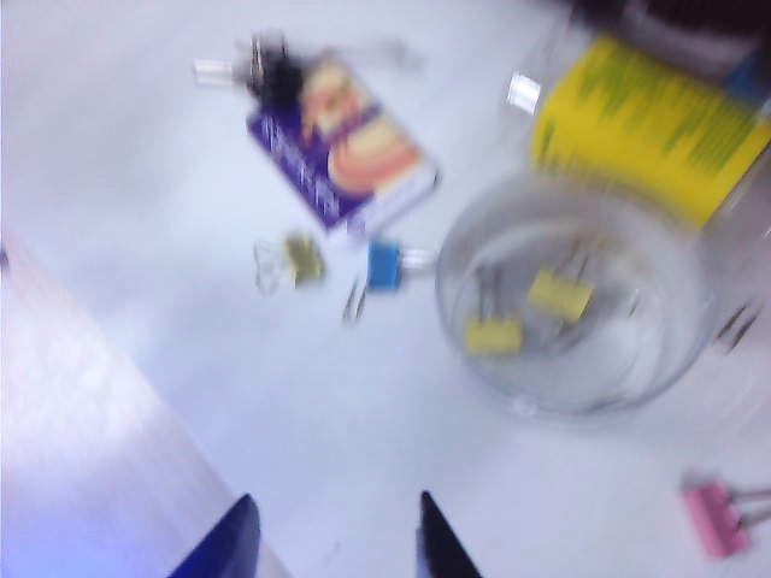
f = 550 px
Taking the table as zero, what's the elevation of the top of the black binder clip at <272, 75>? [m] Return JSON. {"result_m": 0.022}
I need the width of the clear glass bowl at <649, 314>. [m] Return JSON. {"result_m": 0.127}
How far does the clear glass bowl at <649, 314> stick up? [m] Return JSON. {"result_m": 0.042}
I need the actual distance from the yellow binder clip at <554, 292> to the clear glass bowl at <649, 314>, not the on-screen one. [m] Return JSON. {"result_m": 0.045}
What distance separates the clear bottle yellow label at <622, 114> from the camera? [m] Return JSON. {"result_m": 0.227}
